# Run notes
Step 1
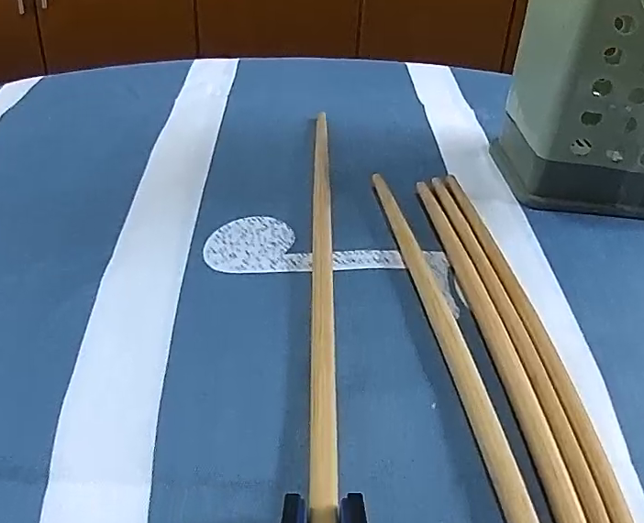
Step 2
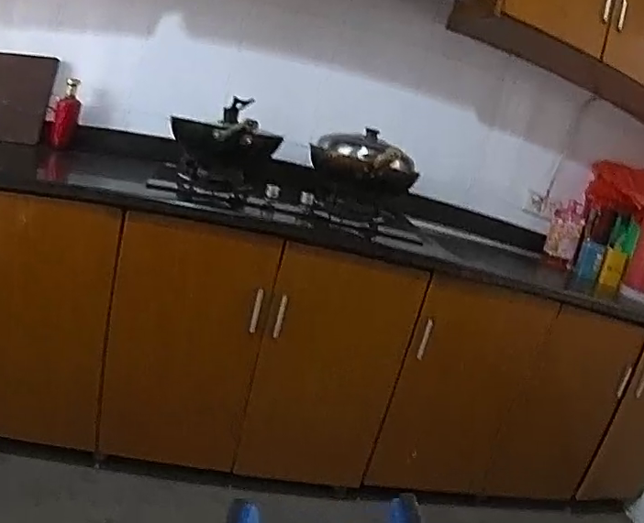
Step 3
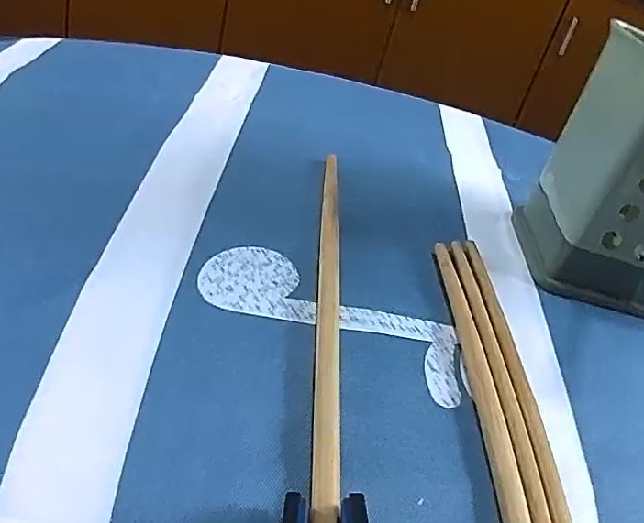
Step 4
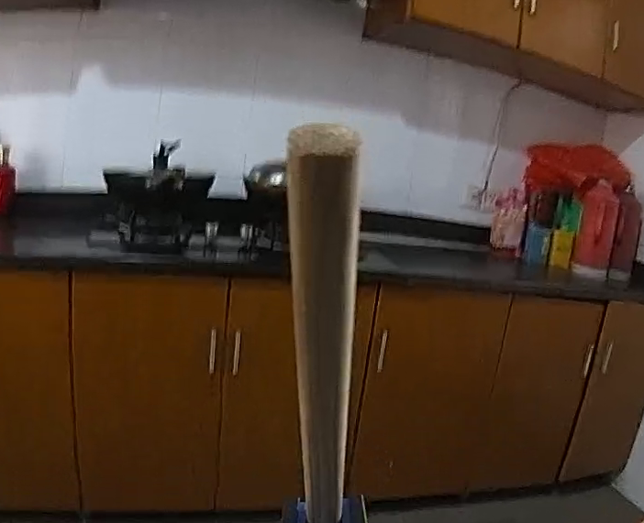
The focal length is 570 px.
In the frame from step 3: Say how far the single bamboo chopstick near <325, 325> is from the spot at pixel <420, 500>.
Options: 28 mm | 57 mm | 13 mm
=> 57 mm
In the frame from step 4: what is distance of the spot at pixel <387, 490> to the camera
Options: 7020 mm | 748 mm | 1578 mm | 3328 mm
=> 1578 mm
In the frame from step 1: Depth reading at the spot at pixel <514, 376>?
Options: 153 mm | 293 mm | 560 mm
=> 153 mm
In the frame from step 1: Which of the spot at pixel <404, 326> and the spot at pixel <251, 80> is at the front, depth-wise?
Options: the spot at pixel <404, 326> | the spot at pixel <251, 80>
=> the spot at pixel <404, 326>
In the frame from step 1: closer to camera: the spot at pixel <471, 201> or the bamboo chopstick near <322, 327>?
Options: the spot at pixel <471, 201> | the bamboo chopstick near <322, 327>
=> the bamboo chopstick near <322, 327>
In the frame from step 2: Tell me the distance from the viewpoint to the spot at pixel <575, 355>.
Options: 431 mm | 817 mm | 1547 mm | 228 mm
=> 1547 mm
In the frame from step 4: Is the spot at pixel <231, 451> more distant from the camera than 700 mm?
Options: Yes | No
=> Yes
